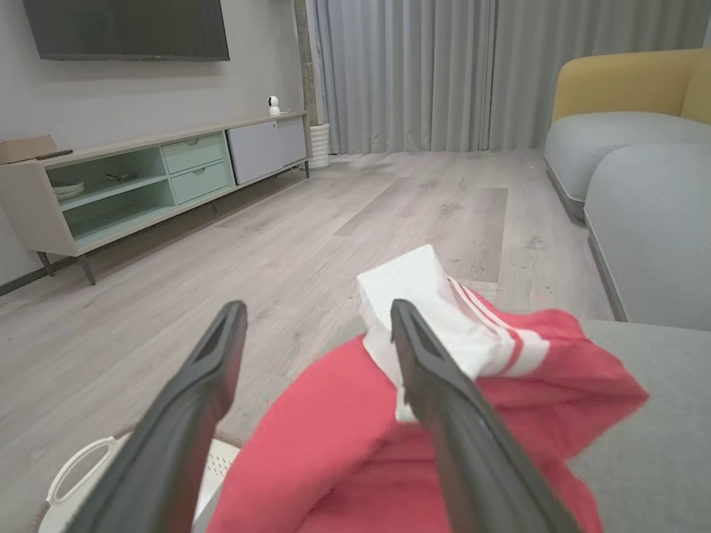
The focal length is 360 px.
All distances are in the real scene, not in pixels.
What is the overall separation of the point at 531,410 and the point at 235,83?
109.89 inches

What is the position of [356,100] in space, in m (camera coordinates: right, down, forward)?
(0.006, -1.631, 3.638)

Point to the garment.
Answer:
(346, 444)

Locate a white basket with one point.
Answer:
[79,466]

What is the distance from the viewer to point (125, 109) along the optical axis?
5.778 ft

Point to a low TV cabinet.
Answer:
(138, 177)

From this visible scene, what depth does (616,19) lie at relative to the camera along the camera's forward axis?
2.792 m

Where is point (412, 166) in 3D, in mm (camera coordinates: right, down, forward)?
(450, -789, 2978)

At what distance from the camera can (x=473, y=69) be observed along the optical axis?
319.2 centimetres

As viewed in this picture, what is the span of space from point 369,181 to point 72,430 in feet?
7.411

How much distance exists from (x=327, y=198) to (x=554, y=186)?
130.0cm

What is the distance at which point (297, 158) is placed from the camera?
8.996ft

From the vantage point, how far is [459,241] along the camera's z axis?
1533 mm

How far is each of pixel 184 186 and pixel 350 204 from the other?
35.85 inches

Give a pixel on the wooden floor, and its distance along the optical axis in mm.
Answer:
[361,215], 1964 mm

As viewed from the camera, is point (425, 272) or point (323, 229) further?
point (323, 229)

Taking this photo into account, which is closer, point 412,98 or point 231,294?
point 231,294

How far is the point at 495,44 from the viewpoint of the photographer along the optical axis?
3.069m

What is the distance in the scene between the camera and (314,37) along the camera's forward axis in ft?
11.572

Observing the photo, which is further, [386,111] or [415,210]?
[386,111]

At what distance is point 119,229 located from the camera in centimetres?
148.1
